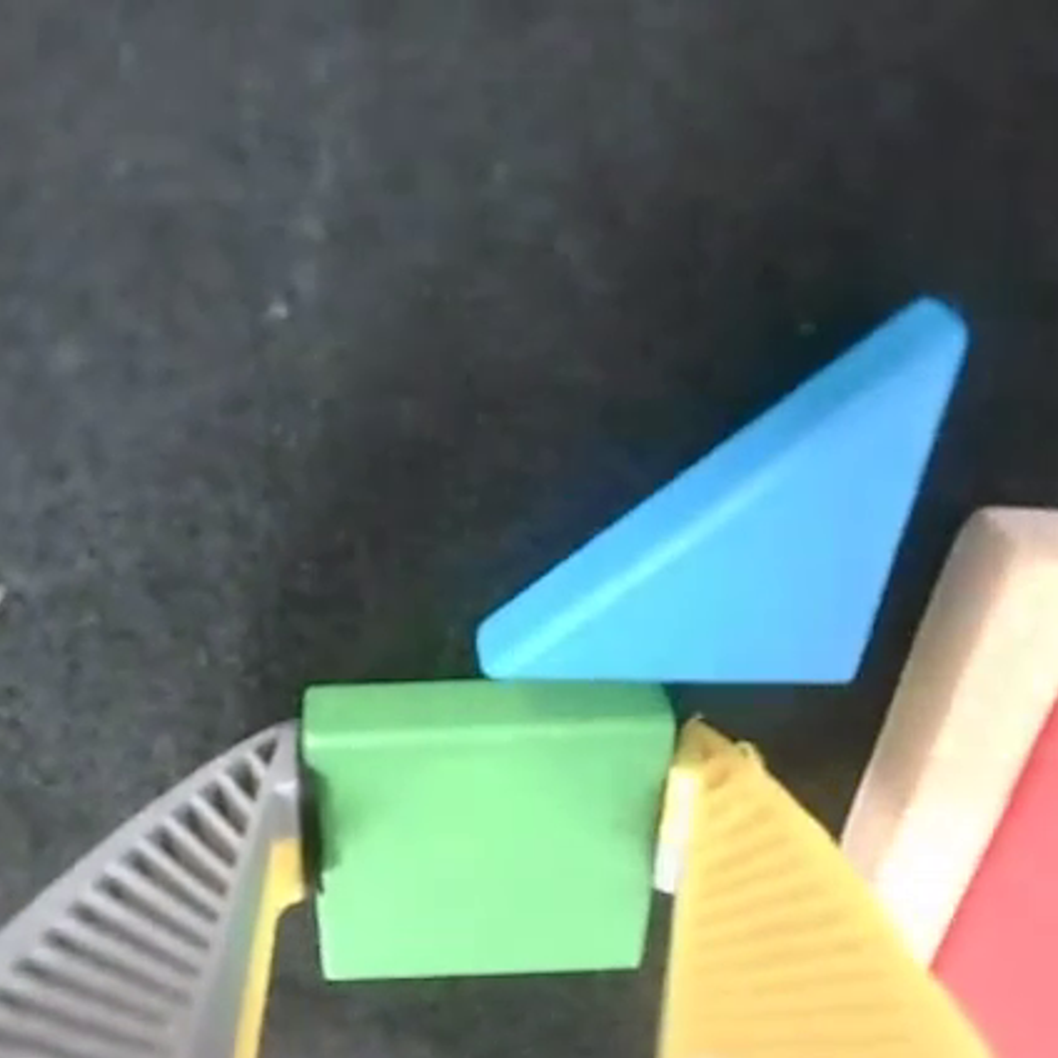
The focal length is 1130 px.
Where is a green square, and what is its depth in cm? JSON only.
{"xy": [487, 809], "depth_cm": 11.6}
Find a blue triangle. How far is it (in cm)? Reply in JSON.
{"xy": [747, 575], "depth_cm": 10.4}
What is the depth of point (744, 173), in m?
0.090
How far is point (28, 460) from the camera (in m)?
0.099
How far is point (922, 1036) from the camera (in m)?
0.084
